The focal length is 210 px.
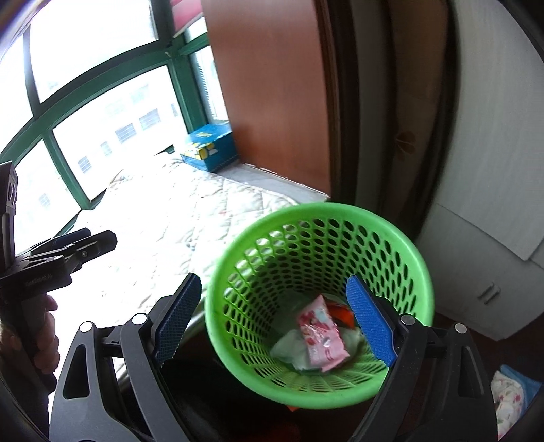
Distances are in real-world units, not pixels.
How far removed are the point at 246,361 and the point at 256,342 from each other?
0.110 m

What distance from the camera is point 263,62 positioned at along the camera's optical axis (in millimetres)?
302

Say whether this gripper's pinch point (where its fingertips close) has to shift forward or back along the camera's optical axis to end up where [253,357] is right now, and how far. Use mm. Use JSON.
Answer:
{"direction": "forward", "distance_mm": 102}

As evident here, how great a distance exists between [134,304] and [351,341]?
399mm

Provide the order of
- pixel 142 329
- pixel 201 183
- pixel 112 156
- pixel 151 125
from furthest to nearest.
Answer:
pixel 151 125 > pixel 112 156 > pixel 201 183 > pixel 142 329

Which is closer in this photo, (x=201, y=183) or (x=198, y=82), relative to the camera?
(x=201, y=183)

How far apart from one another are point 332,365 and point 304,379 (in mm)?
54

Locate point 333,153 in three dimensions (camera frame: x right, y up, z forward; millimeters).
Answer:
(103, 115, 343)

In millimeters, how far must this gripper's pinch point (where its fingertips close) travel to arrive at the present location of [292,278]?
283

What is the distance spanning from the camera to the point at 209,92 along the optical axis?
791 mm

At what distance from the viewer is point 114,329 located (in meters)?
0.061

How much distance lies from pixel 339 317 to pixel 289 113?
1.269 ft

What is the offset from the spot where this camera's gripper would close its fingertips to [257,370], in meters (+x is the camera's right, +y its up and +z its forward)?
(-0.019, -0.131, 0.060)

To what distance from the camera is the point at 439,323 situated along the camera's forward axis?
602mm

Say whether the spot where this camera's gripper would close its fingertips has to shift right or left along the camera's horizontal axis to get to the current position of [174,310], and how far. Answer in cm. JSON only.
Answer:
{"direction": "left", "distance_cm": 4.5}

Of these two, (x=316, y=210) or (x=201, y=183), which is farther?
(x=201, y=183)

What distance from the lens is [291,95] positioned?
31.5 centimetres

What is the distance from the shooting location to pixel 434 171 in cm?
46.4

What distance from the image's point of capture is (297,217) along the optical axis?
1.021 feet

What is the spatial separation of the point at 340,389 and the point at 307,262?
0.239m

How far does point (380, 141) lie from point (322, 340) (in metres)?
0.515

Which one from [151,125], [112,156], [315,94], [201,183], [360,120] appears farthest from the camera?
[151,125]

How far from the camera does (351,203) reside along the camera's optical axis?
1.516 feet

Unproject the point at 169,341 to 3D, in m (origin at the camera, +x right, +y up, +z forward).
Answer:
(-0.043, -0.050, 0.068)

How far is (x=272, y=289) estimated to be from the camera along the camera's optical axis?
0.372 m

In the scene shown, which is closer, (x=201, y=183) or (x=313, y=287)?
(x=313, y=287)

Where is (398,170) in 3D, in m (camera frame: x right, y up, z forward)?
(0.390, 0.153, 0.561)
